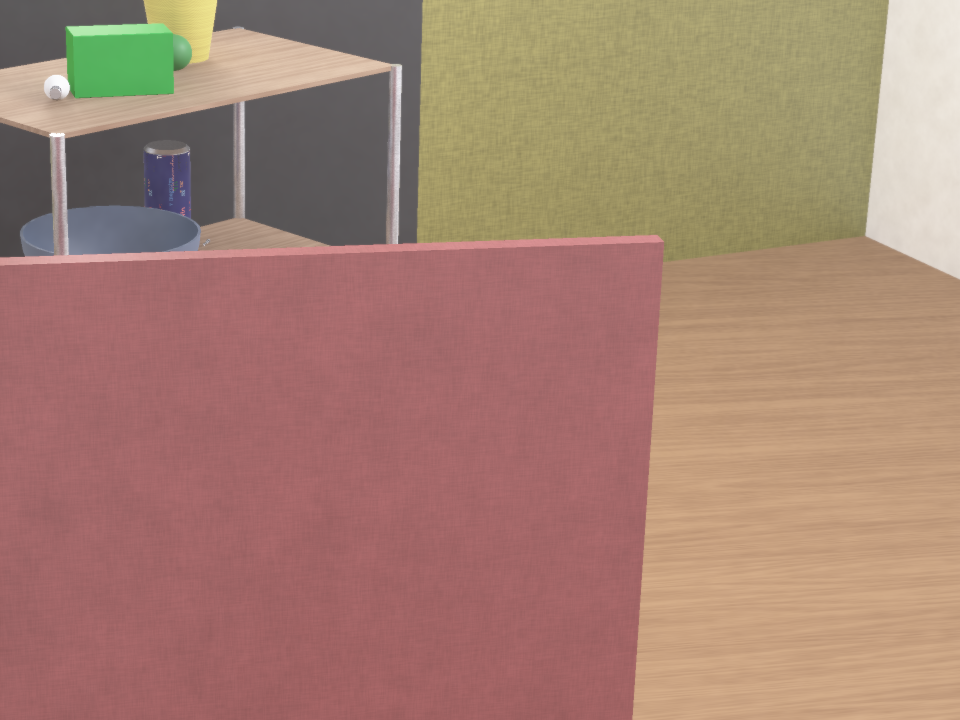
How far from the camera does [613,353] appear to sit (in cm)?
180.7

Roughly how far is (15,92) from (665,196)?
3320mm

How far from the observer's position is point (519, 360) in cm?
179.0

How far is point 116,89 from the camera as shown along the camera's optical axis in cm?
223.0

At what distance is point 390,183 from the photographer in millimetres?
2459

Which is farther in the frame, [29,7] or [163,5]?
[29,7]

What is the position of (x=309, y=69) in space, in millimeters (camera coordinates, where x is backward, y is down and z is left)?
(-2382, -324, 190)

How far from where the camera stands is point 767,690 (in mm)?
3396

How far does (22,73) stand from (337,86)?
531 mm

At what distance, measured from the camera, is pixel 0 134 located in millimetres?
2672

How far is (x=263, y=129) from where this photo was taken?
9.001 ft

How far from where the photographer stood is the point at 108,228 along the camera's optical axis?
7.881 feet

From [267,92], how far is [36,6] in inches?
19.49

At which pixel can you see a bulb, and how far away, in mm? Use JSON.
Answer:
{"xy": [56, 87], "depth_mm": 2184}

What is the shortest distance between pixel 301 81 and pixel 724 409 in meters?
2.350

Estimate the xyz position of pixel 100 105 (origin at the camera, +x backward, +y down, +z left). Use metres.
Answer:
(-2.196, -0.262, 0.390)

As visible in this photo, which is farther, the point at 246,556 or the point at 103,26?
the point at 103,26

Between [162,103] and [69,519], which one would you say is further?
[162,103]
